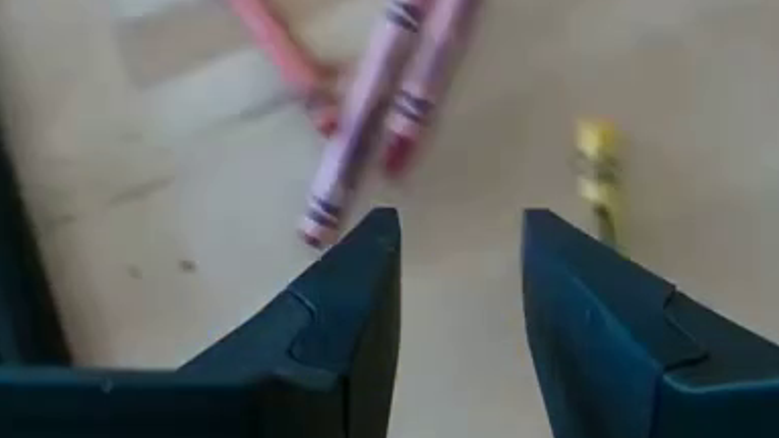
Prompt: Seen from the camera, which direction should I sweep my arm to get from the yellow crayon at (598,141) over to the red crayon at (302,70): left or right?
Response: Left.

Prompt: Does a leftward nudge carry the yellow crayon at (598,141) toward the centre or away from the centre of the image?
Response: Toward the centre.

